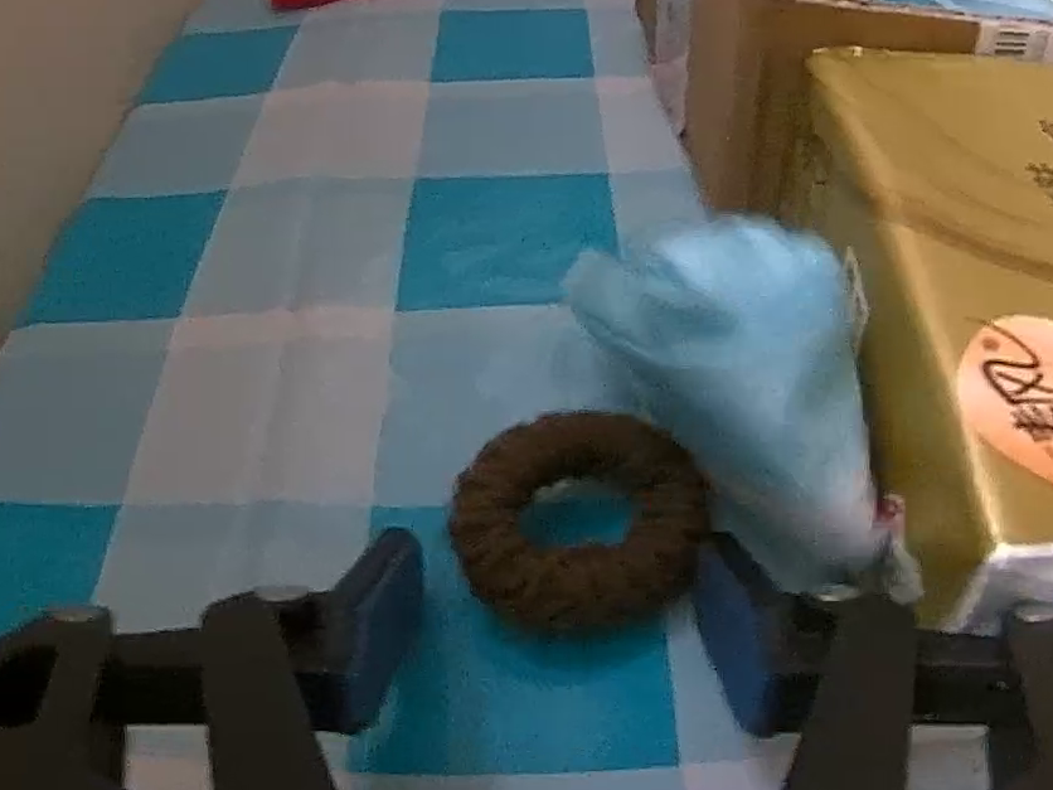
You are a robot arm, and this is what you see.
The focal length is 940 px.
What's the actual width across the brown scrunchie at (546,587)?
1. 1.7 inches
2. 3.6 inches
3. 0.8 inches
1. 1.7 inches
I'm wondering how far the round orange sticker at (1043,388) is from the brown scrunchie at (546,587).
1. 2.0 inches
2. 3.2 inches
2. 3.2 inches
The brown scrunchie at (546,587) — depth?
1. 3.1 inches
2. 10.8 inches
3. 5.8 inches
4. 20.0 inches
3. 5.8 inches
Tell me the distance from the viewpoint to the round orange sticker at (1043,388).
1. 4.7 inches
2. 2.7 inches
1. 4.7 inches
